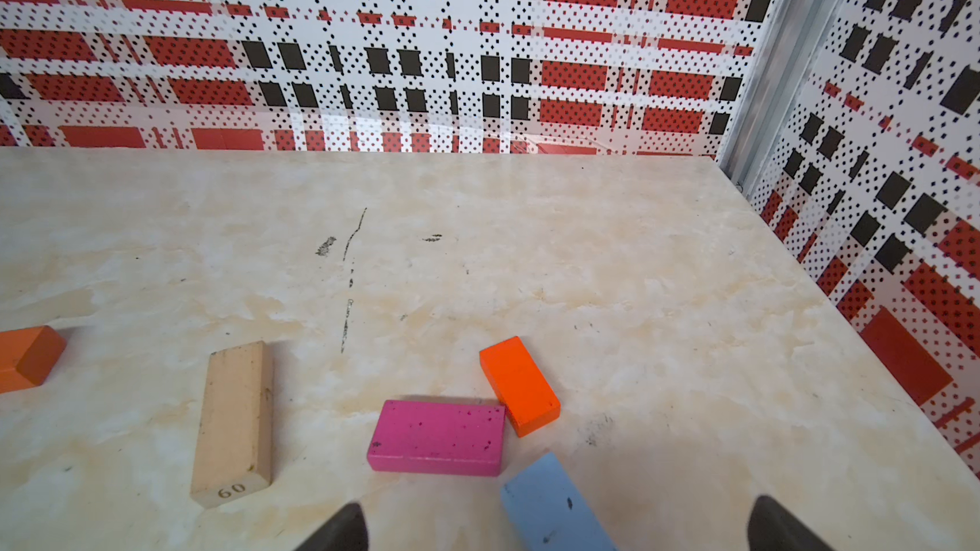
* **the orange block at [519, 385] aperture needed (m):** 0.027
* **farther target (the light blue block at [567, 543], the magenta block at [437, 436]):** magenta block
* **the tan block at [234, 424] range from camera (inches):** 7.1
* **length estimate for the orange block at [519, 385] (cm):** 5.2
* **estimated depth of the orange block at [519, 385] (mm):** 209
